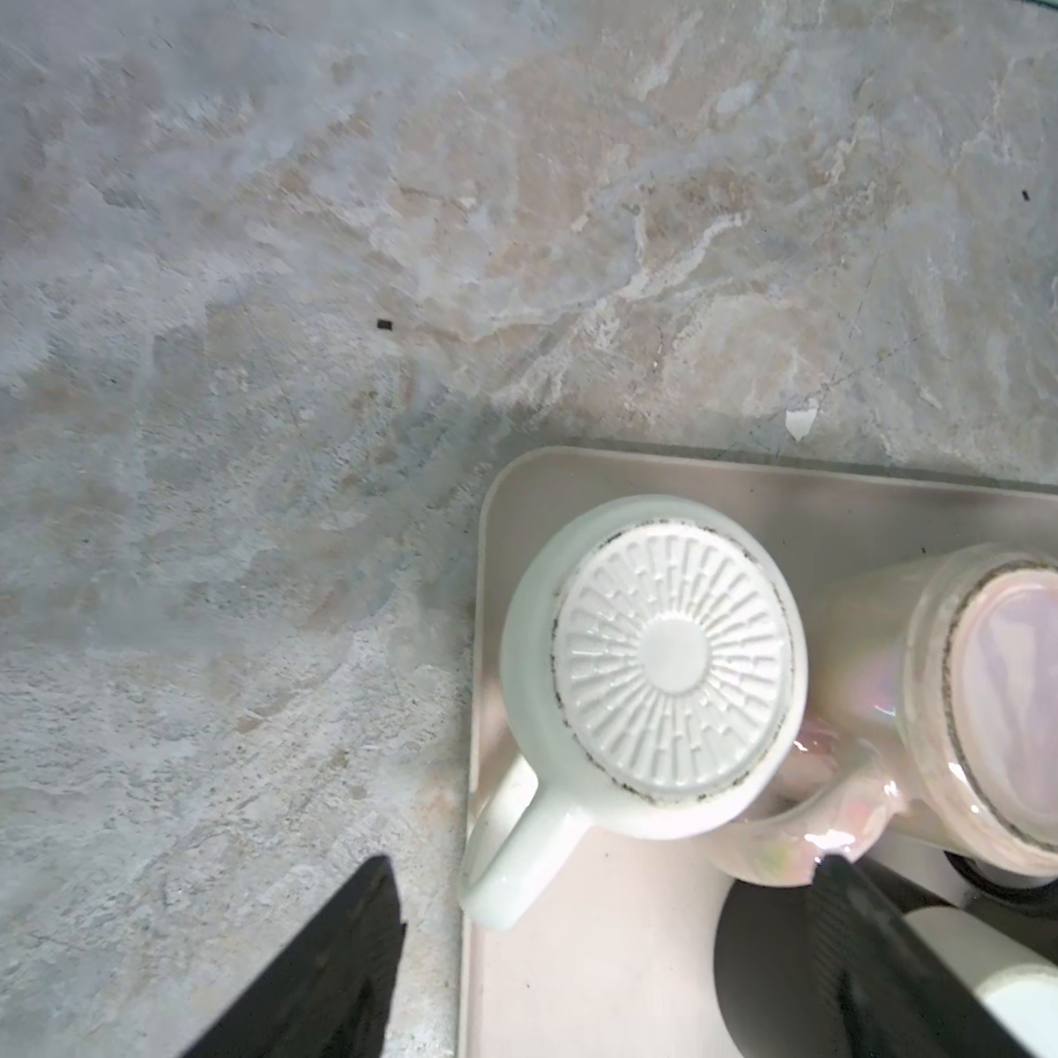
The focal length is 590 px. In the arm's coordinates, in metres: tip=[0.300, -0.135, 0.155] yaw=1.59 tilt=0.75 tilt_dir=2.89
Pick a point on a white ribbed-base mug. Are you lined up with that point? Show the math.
White ribbed-base mug: pixel (670, 659)
Going straight down, the gripper lands at: (543, 807)
Gap right in the picture ≈ 0.035 m
Gap up in the picture ≈ 0.036 m
Picture right, in the arm's axes = (cos(yaw), sin(yaw)) = (cos(1.59), sin(1.59)) = (-0.019, 1.000)
Picture up, in the arm's axes = (-sin(yaw), cos(yaw)) = (-1.000, -0.019)
Move = gap right * picture right + gap up * picture up = 0.035 * (-0.019, 1.000) + 0.036 * (-1.000, -0.019) = (-0.037, 0.034) m
Goal = tip + move = (0.300, -0.135) + (-0.037, 0.034) = (0.263, -0.101) m
Length of the move = sqrt((-0.037)^2 + 0.034^2) = 0.050 m
Lined up (within 0.02 m)? 0.050 >= 0.02, so no
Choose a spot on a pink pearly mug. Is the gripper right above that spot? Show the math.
Pink pearly mug: pixel (1039, 696)
Going straight down, the gripper lands at: (543, 807)
Gap right in the picture ≈ 0.138 m
Gap up in the picture ≈ 0.026 m
Picture right, in the arm's axes = (cos(yaw), sin(yaw)) = (cos(1.59), sin(1.59)) = (-0.019, 1.000)
Picture up, in the arm's axes = (-sin(yaw), cos(yaw)) = (-1.000, -0.019)
Move = gap right * picture right + gap up * picture up = 0.138 * (-0.019, 1.000) + 0.026 * (-1.000, -0.019) = (-0.029, 0.138) m
Goal = tip + move = (0.300, -0.135) + (-0.029, 0.138) = (0.271, 0.003) m
Length of the move = sqrt((-0.029)^2 + 0.138^2) = 0.141 m
Lined up (within 0.02 m)? 0.141 >= 0.02, so no
